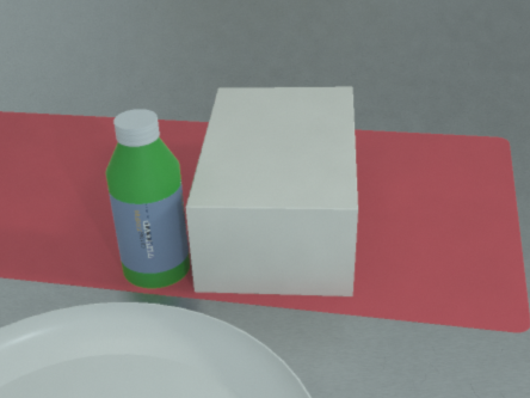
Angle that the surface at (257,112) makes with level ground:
0 deg
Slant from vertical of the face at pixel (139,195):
0 deg
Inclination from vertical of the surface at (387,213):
90 deg
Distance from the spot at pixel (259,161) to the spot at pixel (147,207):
9.4 centimeters
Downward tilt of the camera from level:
33 deg
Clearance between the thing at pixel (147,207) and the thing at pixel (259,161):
0.8 centimeters
